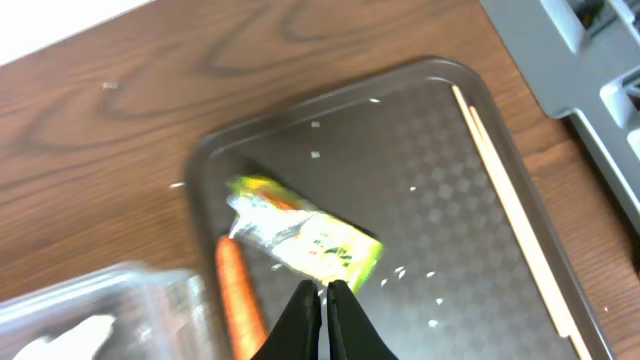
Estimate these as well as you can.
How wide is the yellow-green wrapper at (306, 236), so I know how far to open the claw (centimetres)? 5.9 centimetres.
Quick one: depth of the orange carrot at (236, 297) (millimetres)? 272 millimetres.
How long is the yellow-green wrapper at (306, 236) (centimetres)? 14.8 centimetres.
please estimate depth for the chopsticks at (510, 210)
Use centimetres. 29.3 centimetres.
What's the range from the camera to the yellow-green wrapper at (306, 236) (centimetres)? 28.8 centimetres.
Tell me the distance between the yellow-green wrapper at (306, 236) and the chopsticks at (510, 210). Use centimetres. 18.6 centimetres.
